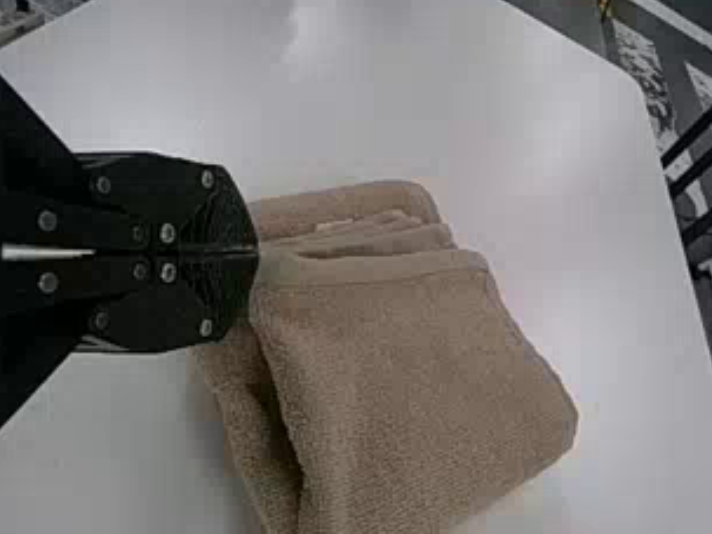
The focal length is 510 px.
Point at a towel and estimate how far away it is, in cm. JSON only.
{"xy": [398, 410], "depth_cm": 25.5}
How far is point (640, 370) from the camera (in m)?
0.409
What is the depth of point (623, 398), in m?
0.381
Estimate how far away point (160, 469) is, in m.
0.229
